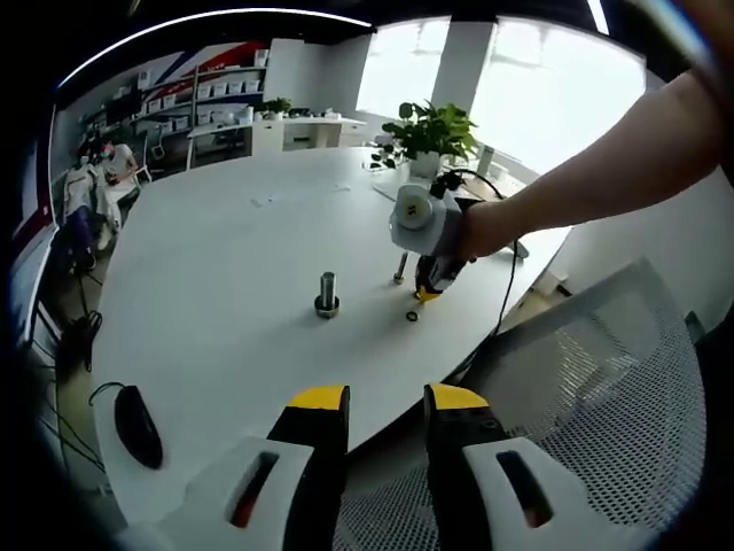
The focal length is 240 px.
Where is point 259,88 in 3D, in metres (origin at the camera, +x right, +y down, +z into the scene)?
(-2.690, -4.108, 3.515)

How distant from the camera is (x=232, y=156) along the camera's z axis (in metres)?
3.261

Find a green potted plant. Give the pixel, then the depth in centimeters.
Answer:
[429,134], 85.9 centimeters

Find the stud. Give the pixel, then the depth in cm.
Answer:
(327, 295), 32.0 cm

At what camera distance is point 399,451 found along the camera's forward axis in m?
0.227

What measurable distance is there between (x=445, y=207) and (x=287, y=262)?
0.299 m

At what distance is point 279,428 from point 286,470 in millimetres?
24

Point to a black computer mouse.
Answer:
(139,424)

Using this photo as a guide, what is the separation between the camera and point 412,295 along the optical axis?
41.1cm

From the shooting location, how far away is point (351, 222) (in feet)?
1.859

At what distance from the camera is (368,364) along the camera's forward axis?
0.297m

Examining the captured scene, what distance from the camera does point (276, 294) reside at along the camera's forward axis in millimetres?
355

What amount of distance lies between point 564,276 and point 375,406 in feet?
8.391

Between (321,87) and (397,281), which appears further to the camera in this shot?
(321,87)

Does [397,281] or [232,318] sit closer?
[232,318]

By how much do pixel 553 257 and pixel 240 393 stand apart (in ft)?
3.093

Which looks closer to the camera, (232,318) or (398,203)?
(398,203)

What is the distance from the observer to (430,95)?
2.670 meters

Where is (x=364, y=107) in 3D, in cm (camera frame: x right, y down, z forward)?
(-36.4, -312.4, 361.4)

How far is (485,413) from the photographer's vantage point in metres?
0.078
